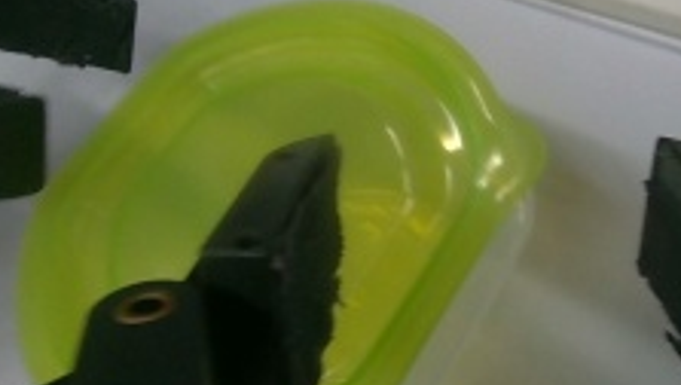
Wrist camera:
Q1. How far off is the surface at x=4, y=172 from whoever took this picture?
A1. About 136 mm

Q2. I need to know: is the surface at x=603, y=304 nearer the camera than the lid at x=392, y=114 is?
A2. No

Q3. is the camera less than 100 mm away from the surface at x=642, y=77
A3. No

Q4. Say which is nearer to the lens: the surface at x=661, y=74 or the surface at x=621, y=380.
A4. The surface at x=621, y=380

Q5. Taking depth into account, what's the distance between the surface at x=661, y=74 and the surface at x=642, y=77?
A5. About 5 mm

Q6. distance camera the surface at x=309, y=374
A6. About 82 mm

